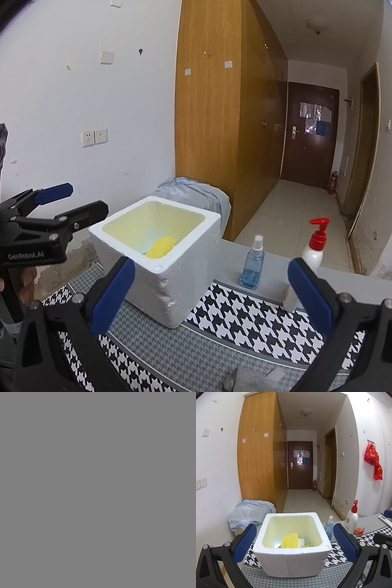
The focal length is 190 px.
**Question:** Looking at this photo, what's the depth of the grey table at column 274, row 271, in millimetres?
**Answer:** 388 millimeters

**Question:** camera to the surface at column 128, row 143 distance pls
Give it in millimetres.
**Answer:** 1192 millimeters

**Question:** Based on this photo, what's the distance between the surface at column 128, row 143 and the grey table at column 274, row 271, in millimetres?
**Answer:** 1175 millimeters

**Question:** Need to know how much deeper the surface at column 269, row 117 is than the surface at column 227, row 353. Give it in millimetres.
**Answer:** 1741 millimeters

